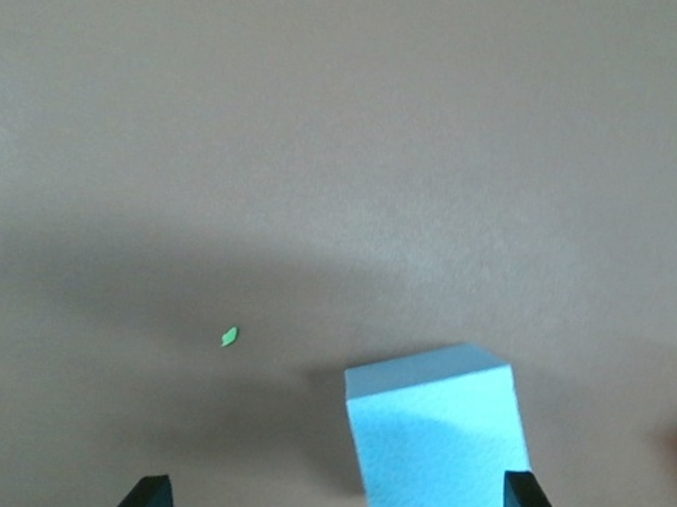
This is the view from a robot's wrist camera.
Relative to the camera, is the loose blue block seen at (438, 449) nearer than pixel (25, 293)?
Yes
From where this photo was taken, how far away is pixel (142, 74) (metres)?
0.252
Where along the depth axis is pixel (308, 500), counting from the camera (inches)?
9.7
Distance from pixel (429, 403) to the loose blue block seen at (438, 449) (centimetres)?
1.6
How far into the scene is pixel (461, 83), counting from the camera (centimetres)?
25.2
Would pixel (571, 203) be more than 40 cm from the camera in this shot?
No
